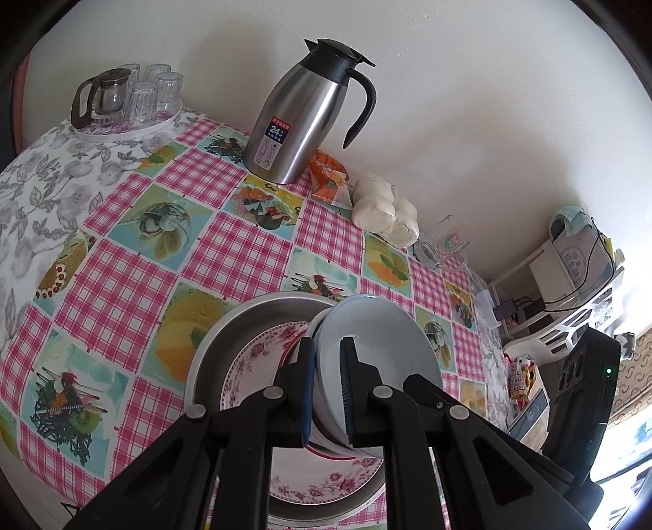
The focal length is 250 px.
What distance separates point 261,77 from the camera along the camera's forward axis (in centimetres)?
39.6

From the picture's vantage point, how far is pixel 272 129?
0.35 meters

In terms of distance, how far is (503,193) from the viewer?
0.53 meters

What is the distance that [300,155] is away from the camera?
398 mm

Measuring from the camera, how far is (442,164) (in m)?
0.51

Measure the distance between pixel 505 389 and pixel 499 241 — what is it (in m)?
0.45

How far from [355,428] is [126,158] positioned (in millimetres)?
477

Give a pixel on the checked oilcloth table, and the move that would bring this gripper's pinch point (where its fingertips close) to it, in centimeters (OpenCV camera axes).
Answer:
(122, 294), offset (-22.1, -2.0, 7.8)

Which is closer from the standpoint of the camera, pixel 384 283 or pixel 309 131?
pixel 309 131

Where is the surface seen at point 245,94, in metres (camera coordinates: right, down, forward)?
(-0.178, -0.415, 0.424)

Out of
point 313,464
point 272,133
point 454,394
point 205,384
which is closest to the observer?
point 205,384

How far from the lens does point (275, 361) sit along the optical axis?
0.23 metres

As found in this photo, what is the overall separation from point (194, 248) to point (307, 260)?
6.40 inches

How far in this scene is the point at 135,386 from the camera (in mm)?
175

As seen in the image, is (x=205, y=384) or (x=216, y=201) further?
(x=216, y=201)

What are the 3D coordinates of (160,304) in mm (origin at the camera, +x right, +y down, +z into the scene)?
(-180, 26, 230)

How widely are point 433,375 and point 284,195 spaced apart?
0.37 m

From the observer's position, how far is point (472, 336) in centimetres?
51.2

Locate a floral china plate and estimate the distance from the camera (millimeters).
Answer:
[261, 359], 220 millimeters
